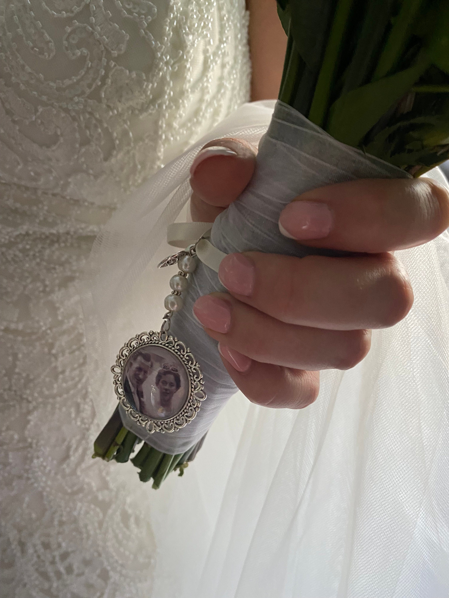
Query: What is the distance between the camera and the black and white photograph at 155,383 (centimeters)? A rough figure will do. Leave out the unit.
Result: 19
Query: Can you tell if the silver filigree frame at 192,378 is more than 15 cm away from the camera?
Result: Yes.
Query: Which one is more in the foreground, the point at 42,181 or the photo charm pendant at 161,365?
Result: photo charm pendant at 161,365
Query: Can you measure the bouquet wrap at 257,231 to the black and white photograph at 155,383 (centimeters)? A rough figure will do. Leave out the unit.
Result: 6
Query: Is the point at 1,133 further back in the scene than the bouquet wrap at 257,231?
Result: Yes.
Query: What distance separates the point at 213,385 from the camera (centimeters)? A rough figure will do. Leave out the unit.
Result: 20
